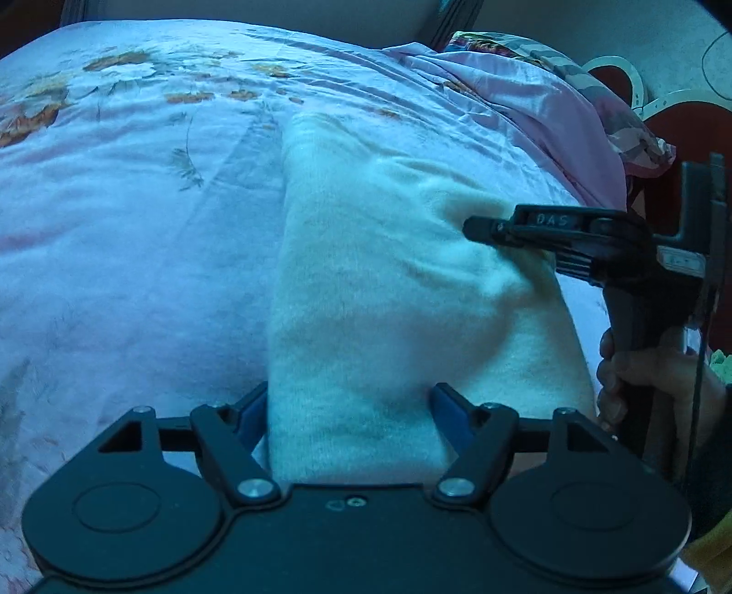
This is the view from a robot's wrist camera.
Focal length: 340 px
Camera-to-surface at 216,153 range? Answer in a sentence. Seen from the camera, the surface at 216,153 lies at a depth of 0.234 meters.
the depth at the surface at 359,498? Answer in a sentence. The surface at 359,498 appears at a camera distance of 0.059 meters.
Give me the depth of the surface at 300,225. Answer in a sentence. The photo places the surface at 300,225 at a depth of 0.175 meters.
From the camera's point of view, which is nearer: the surface at 228,399 or the surface at 235,55? Answer in a sentence. Between the surface at 235,55 and the surface at 228,399, the nearer to the camera turns out to be the surface at 228,399.
Compare the depth of the surface at 263,502 and the surface at 354,102. Which is farther? Answer in a sentence. Measured from the camera, the farther of the surface at 263,502 and the surface at 354,102 is the surface at 354,102.
